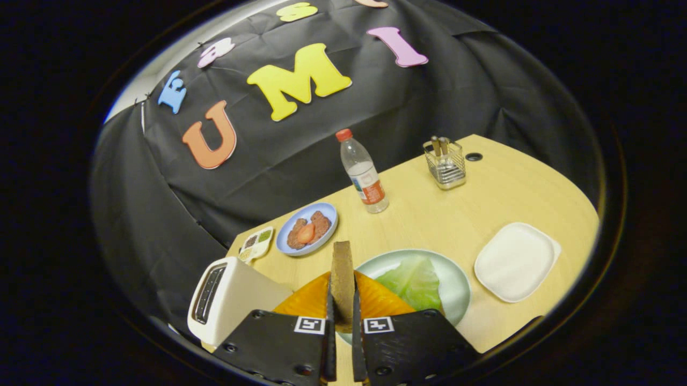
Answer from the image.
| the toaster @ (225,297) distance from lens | 138 millimeters |
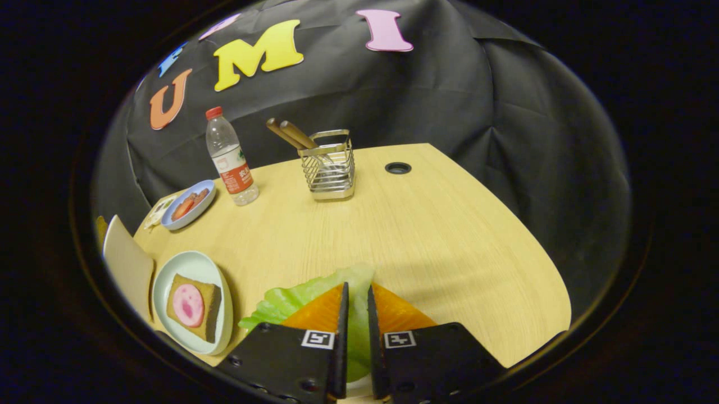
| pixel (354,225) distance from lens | 253 millimeters |
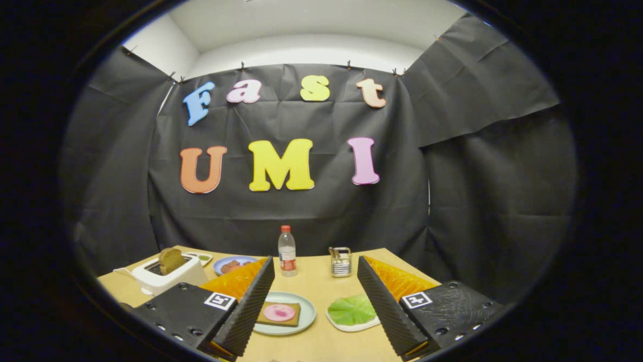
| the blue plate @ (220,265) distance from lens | 541 millimeters |
